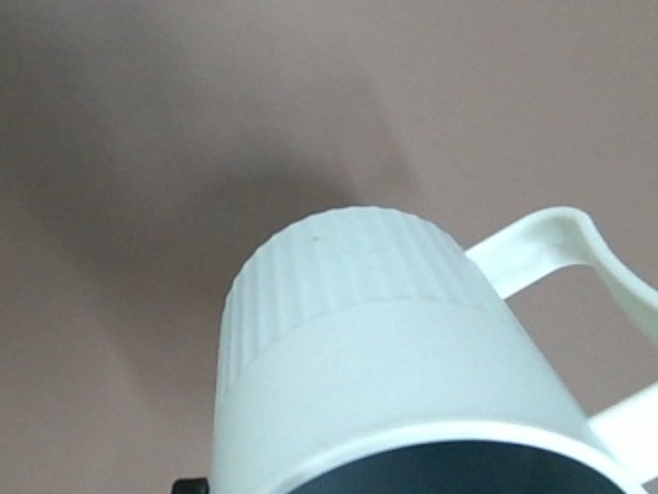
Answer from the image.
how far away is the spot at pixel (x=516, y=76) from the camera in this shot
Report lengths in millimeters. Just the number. 293
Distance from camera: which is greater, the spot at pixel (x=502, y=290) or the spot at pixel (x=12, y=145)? spot at pixel (x=12, y=145)
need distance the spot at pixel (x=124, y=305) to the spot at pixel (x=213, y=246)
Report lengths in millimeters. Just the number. 40
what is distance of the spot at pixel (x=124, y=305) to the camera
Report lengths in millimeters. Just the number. 272
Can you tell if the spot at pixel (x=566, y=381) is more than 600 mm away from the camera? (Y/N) N
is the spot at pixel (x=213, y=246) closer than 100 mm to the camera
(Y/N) N
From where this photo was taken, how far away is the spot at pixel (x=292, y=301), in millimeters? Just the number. 165
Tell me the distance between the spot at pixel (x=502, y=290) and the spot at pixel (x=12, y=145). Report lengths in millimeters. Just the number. 181
